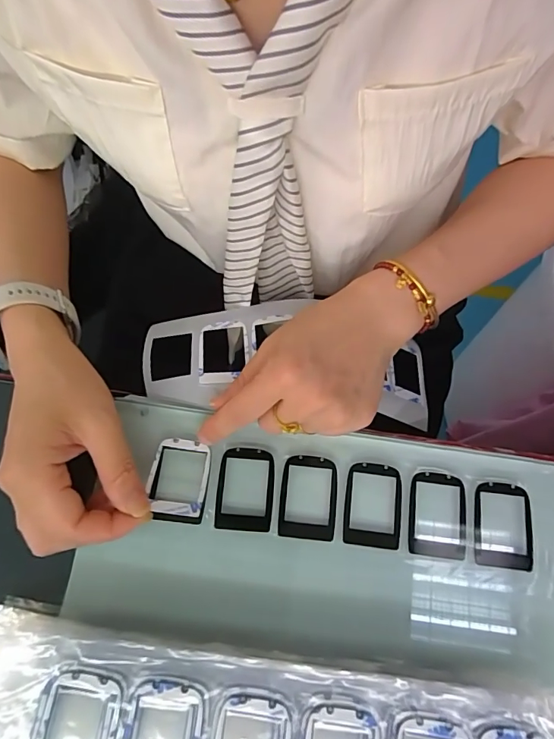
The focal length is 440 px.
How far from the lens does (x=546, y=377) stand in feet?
1.885

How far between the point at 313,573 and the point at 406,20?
0.949ft

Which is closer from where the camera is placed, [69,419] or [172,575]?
[69,419]

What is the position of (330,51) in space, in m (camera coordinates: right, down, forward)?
(0.024, -0.143, 0.198)

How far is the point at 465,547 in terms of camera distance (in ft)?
0.910

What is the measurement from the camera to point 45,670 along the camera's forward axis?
0.215 meters

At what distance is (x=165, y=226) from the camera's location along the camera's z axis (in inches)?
15.30

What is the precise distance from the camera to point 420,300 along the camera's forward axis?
10.92 inches

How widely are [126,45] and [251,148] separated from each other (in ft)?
0.248

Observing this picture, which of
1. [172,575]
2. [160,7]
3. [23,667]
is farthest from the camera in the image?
[172,575]

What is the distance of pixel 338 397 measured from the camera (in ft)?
0.822

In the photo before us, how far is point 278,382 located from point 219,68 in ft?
0.511

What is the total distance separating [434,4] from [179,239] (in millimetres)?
259

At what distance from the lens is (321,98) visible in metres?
0.213

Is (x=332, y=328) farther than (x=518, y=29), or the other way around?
(x=332, y=328)

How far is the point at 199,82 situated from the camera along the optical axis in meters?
0.216

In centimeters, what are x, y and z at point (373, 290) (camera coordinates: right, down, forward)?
(6.1, -5.0, 28.0)

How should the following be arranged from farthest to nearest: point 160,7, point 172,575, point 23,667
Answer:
1. point 172,575
2. point 23,667
3. point 160,7

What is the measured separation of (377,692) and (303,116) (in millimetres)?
285

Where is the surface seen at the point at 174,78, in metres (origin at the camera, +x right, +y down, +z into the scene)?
(-0.050, -0.143, 0.217)

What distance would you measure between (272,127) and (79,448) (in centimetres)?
20.1

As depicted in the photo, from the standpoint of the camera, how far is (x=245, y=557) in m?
0.274
